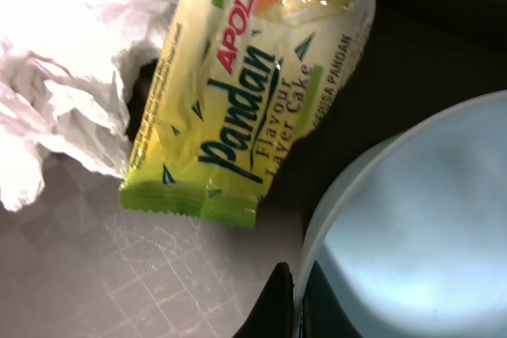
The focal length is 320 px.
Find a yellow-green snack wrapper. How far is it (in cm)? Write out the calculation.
Location: (259, 56)
Edge pixels: (155, 75), (317, 124)
Size in the image = √((317 - 155)² + (124 - 75)²) = 169 px
Actual size ≈ 5.4 cm
Distance = focal length × actual size / size in the image = 320 × 5.4 / 169 = 10.2 cm
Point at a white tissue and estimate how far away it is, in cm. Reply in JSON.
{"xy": [68, 47], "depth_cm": 8.3}
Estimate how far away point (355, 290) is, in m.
0.126
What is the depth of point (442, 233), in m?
0.127
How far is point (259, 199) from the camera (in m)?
0.113
